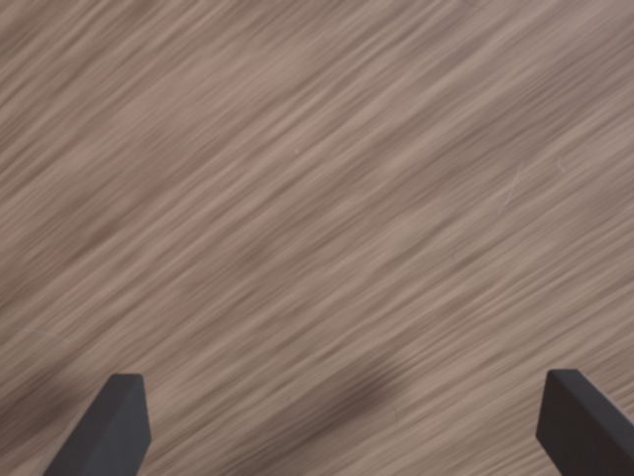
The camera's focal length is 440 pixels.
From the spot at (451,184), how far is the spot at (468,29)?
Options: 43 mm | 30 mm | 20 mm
43 mm
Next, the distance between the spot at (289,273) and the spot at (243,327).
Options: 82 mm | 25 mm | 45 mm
25 mm
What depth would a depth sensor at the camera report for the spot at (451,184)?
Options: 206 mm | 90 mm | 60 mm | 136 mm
136 mm
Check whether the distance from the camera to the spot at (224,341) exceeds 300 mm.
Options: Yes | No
No
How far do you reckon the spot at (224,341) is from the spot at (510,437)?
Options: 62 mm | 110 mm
110 mm
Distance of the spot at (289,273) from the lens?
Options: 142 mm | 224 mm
142 mm
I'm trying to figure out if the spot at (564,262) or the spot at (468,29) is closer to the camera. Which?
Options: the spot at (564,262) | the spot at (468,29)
the spot at (468,29)
